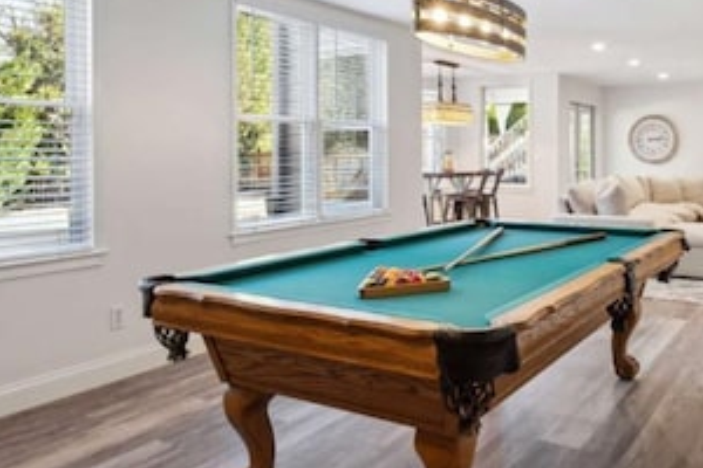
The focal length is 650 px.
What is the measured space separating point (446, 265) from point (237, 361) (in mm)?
913

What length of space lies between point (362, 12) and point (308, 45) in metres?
0.66

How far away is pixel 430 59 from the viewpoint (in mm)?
7728

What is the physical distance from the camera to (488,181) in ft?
31.1

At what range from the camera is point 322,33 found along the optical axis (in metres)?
5.11

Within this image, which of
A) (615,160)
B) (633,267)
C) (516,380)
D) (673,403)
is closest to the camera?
(516,380)

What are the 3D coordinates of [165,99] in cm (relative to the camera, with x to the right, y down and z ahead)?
(-108, -83, 408)

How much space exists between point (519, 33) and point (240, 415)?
6.16ft

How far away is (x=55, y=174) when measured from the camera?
3.70 metres

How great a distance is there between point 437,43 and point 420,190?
3604mm

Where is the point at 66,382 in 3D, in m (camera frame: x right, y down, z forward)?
(-1.42, 0.74, 3.79)

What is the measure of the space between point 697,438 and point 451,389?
1748 mm

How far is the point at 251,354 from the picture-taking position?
90.0 inches

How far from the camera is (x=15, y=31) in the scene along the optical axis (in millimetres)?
3441

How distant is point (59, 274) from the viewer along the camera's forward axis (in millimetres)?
3739

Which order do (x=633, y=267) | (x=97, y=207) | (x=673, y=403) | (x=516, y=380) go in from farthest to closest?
1. (x=97, y=207)
2. (x=673, y=403)
3. (x=633, y=267)
4. (x=516, y=380)

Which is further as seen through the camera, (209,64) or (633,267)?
(209,64)

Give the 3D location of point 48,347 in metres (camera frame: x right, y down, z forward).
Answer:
(-1.50, 0.55, 3.72)

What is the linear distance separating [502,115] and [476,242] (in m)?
7.45

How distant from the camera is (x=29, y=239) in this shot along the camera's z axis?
3622mm

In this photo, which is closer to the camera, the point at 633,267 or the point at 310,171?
the point at 633,267

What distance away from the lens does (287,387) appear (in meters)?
2.26

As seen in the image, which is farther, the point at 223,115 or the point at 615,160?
the point at 615,160
